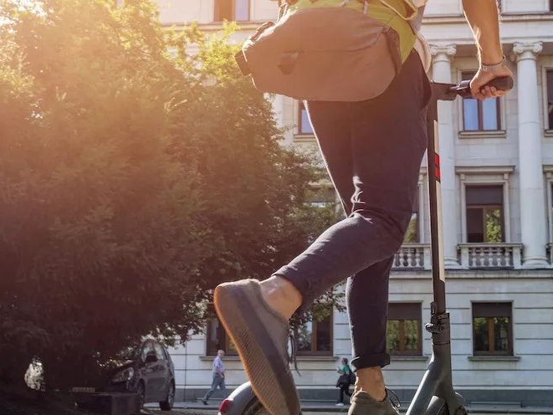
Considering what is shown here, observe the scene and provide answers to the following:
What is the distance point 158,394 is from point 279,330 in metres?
16.5

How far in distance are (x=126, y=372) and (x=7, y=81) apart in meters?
6.94

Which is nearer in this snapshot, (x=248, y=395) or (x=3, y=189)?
(x=248, y=395)

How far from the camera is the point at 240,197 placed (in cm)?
1585

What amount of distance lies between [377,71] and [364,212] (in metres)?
0.42

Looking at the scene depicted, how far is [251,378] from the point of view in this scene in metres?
2.21

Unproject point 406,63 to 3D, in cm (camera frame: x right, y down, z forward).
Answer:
(42, -46, 285)

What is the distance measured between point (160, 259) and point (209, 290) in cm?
438

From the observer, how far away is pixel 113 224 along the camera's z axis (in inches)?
452

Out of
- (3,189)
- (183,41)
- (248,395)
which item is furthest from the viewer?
(183,41)

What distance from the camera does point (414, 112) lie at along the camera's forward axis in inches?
111

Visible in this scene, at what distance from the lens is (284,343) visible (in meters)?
2.25

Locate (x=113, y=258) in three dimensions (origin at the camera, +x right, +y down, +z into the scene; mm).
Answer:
(-1992, 636, 11148)

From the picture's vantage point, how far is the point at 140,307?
12.3m

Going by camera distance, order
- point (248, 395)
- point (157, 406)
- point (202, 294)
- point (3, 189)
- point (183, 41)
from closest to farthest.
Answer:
point (248, 395) → point (3, 189) → point (202, 294) → point (183, 41) → point (157, 406)

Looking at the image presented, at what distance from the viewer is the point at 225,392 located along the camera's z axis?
29.1 meters

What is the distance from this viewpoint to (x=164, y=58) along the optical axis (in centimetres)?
1704

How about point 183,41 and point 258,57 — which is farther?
point 183,41

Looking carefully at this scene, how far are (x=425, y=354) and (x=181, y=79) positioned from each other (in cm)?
1494

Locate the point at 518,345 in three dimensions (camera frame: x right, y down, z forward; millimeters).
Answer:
(7975, 4545, 28740)

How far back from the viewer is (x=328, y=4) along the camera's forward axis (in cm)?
262

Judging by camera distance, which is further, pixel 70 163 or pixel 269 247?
pixel 269 247

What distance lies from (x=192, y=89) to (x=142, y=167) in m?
5.33
